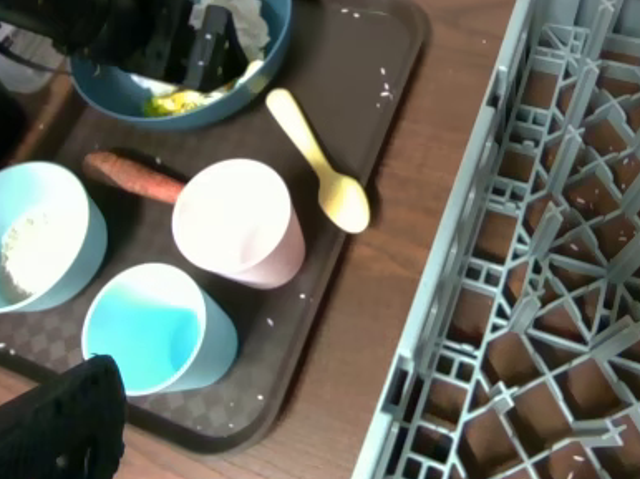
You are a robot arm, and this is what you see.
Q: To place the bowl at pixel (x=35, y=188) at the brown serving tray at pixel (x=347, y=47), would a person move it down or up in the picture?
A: up
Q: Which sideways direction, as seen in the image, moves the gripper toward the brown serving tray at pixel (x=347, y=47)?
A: left
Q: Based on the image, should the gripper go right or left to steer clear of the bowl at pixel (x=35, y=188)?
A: right
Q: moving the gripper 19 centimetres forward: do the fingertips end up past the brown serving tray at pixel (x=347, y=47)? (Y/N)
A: N
